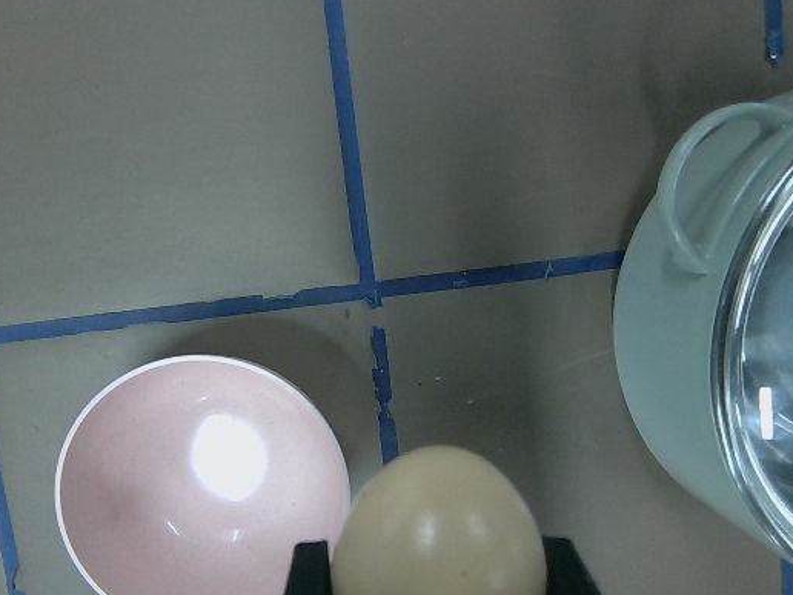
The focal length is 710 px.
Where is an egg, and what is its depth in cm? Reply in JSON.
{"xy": [438, 566], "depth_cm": 13.6}
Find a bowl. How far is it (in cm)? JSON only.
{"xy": [199, 466], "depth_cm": 41.9}
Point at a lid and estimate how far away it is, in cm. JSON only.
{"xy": [790, 369], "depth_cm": 38.5}
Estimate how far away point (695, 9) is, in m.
0.392
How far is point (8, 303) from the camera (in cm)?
41.1
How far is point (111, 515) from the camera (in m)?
0.395
